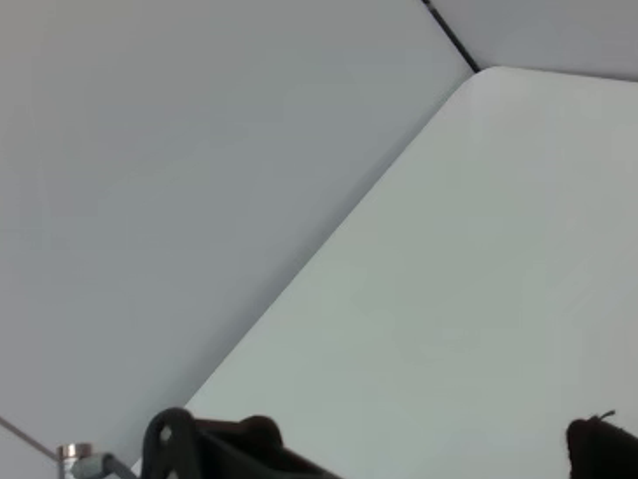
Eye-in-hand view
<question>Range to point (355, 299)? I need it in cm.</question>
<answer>68.5</answer>
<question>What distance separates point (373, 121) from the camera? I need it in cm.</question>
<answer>75.3</answer>
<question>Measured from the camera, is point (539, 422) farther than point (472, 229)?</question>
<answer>no</answer>
